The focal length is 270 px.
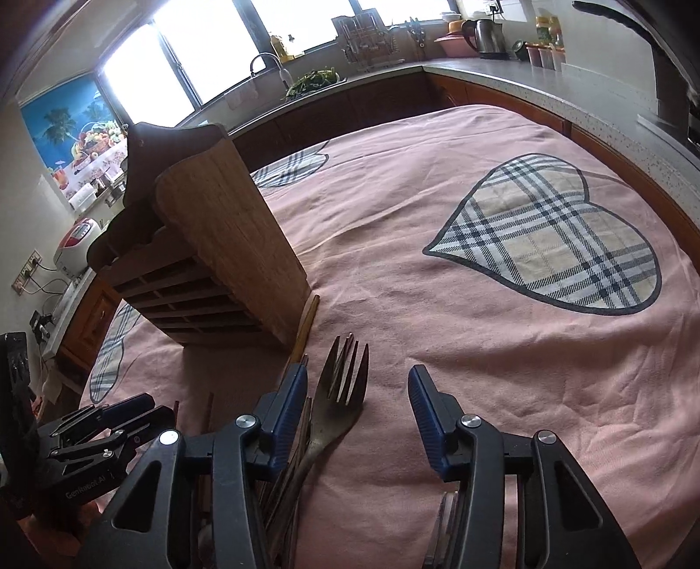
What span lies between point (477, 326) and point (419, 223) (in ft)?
0.359

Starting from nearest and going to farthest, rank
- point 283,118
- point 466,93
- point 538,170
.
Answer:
point 538,170, point 466,93, point 283,118

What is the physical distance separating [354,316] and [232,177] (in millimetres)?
117

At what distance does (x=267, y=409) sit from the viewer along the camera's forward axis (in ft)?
0.285

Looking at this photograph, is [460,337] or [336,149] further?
[336,149]

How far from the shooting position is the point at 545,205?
174 mm

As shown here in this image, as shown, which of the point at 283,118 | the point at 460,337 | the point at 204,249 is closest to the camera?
the point at 204,249

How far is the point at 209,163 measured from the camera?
0.366 feet

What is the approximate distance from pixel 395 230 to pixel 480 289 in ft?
0.311

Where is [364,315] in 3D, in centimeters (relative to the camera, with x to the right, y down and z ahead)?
(0.6, 1.0, 17.9)

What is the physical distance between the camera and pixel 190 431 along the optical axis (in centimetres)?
16.2

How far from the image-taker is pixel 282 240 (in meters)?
0.179

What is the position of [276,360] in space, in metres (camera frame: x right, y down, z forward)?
(-0.055, 0.042, 0.179)

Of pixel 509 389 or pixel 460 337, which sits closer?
pixel 509 389

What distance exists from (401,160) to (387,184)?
60 millimetres

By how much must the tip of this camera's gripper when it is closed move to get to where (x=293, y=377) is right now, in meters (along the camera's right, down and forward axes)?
(-0.028, -0.004, -0.020)

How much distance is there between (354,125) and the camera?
1.049 meters

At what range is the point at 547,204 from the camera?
6.85 inches

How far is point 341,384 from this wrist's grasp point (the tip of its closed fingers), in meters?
0.026

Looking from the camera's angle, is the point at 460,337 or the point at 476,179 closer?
the point at 460,337

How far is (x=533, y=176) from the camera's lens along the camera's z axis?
19.8 cm

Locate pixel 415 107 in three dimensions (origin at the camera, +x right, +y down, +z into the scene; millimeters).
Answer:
(267, -860, 954)

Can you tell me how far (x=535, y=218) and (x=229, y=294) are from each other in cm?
22.2

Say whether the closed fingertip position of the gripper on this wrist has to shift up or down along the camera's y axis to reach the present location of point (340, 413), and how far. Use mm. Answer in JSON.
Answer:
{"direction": "down", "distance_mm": 26}

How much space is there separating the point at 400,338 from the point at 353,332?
0.105 ft

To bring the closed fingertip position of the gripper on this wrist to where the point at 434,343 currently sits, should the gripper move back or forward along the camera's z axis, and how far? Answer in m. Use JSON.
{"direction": "forward", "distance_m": 0.019}

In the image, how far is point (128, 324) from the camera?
302 millimetres
